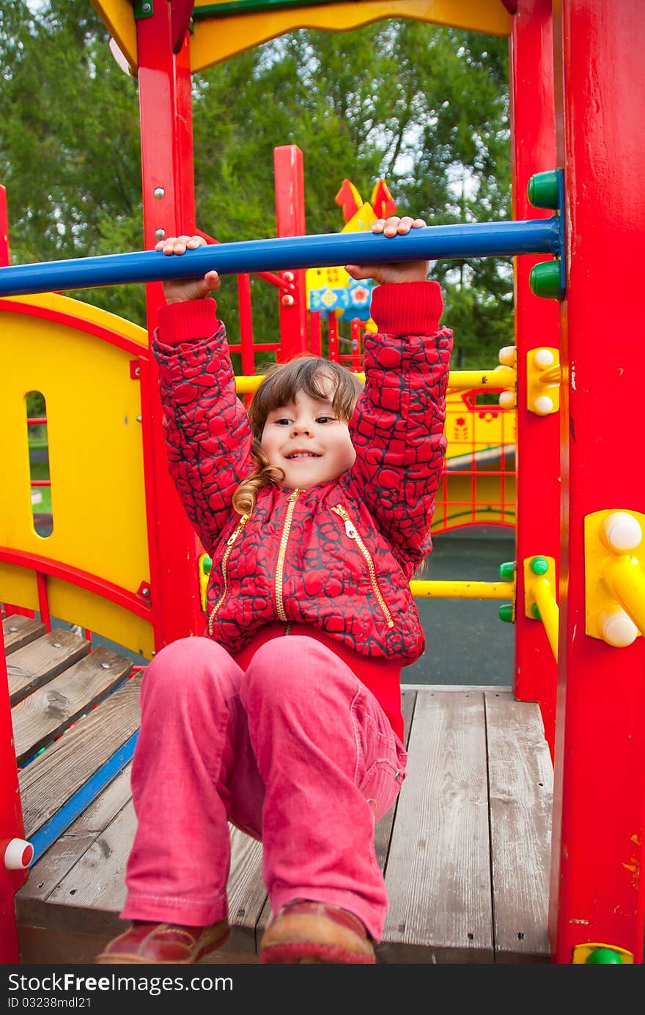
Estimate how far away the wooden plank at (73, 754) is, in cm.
166.5
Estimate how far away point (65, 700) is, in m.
1.98
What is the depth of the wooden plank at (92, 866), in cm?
120.2
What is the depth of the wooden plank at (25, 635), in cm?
231.8
